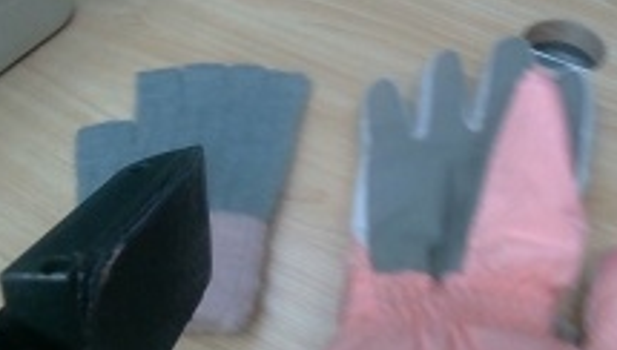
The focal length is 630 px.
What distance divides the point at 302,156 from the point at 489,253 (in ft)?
0.39

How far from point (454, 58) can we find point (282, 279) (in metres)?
0.14

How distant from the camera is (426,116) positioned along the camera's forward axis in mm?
293

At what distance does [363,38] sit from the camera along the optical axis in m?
0.37

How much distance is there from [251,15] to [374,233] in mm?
197

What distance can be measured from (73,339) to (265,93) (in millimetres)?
271

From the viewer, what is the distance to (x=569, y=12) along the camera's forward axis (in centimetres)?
37.2

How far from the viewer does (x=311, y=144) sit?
0.32m

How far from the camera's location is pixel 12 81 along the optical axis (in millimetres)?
366

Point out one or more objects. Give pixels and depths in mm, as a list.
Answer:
- grey palm (417,202): 250 mm
- desk (566,44): 355 mm

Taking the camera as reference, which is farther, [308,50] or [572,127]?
[308,50]

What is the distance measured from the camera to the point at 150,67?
1.199 feet

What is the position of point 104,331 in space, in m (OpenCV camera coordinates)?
(-0.021, 0.016, 0.069)

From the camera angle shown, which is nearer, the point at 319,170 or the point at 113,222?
the point at 113,222

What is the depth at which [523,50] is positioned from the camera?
307 mm

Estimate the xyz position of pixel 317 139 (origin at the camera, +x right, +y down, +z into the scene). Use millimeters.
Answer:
(5, -19, 322)

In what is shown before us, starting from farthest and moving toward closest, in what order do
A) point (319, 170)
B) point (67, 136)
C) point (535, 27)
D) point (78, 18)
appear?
1. point (78, 18)
2. point (535, 27)
3. point (67, 136)
4. point (319, 170)

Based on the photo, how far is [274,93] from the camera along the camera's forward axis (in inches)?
13.06
